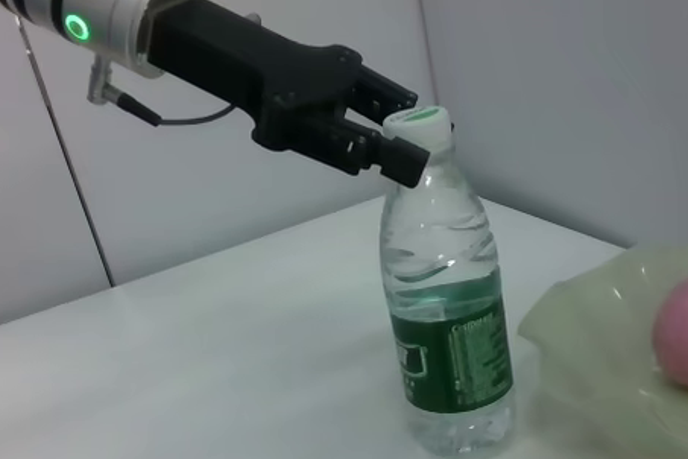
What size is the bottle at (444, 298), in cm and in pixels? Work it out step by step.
Actual size ≈ 18.8 cm
Edges: (420, 108), (464, 455)
Apparent size = √((464 − 420)² + (455 − 108)²) = 350 px
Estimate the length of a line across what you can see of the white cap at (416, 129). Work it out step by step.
Actual size ≈ 3.3 cm
Edges: (383, 129), (451, 129)
Apparent size = 451 − 383 = 68 px
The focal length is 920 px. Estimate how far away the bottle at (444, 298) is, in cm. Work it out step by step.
Distance from the camera = focal length × actual size ÷ apparent size = 920 × 18.8 ÷ 350 = 49.4 cm
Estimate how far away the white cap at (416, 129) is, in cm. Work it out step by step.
Distance from the camera = focal length × actual size ÷ apparent size = 920 × 3.3 ÷ 68 = 44.6 cm
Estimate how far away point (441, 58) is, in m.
0.888
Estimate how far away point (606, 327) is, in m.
0.533
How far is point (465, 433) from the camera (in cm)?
49.6
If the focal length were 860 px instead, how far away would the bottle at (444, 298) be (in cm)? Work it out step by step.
Distance from the camera = focal length × actual size ÷ apparent size = 860 × 18.8 ÷ 350 = 46.2 cm
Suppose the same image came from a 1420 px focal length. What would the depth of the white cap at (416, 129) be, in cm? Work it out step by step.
Distance from the camera = focal length × actual size ÷ apparent size = 1420 × 3.3 ÷ 68 = 68.9 cm
